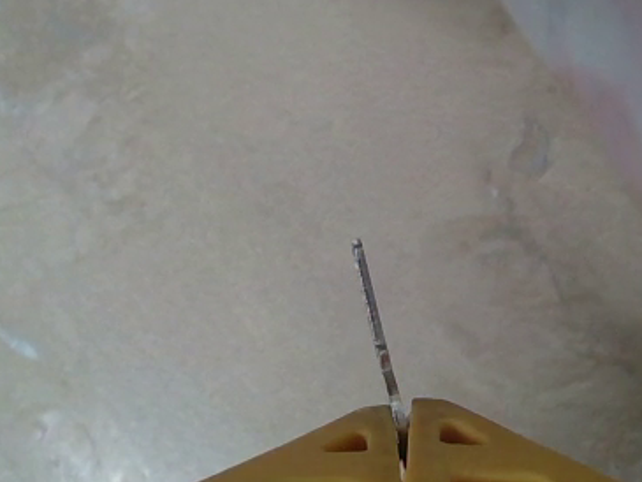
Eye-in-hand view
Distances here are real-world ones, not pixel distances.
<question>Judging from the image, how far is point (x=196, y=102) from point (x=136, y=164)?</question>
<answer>Approximately 22 mm.</answer>
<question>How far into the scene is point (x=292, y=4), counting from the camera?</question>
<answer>It's roughly 186 mm from the lens.</answer>
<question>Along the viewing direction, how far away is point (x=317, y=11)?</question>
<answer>About 183 mm from the camera.</answer>
